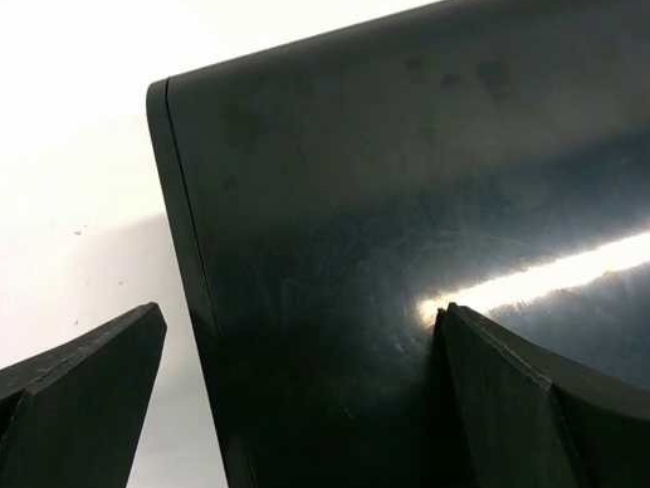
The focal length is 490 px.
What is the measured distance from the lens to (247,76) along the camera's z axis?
0.585 ft

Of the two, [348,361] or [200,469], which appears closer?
[348,361]

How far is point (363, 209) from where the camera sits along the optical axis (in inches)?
6.37

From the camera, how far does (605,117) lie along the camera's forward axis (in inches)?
6.38

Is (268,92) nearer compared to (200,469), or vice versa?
(268,92)

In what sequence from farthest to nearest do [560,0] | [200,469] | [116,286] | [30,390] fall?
[116,286] → [200,469] → [560,0] → [30,390]

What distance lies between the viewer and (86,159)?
0.372 meters

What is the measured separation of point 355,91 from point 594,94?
7.9 centimetres

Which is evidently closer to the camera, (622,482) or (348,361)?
(622,482)

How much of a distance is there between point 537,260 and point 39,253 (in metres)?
0.344

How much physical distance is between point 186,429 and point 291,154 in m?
0.234

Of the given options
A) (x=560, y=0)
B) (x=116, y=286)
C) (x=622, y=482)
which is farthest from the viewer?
(x=116, y=286)

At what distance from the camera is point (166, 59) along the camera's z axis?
0.385 m

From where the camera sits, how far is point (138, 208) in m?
0.360

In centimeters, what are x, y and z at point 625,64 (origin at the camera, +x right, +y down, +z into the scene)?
(10.1, -6.0, 16.5)

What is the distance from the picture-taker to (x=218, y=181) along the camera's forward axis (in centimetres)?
16.9

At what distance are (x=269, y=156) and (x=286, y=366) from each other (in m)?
0.070

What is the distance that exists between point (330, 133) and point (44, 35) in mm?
350

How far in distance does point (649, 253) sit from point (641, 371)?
0.036m

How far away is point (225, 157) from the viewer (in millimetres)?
171

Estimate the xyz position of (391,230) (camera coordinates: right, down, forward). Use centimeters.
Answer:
(2.1, -0.4, 16.0)

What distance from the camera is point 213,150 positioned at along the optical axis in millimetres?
172

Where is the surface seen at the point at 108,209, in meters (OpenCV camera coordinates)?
(-0.159, -0.025, 0.362)
